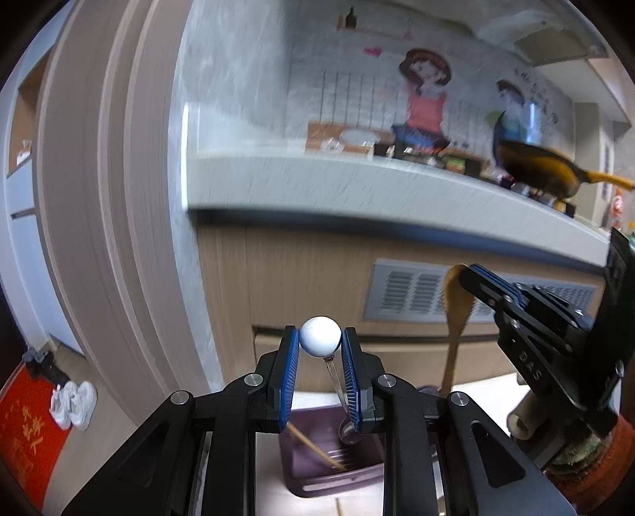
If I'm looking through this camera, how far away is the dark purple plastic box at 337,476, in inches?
~6.0 in
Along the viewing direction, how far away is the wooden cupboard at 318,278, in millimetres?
~275 mm
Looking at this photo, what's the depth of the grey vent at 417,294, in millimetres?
~281 mm
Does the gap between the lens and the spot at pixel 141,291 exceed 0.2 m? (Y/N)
N
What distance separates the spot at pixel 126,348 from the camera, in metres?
~0.169 m
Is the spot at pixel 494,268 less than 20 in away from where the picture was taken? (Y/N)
Y
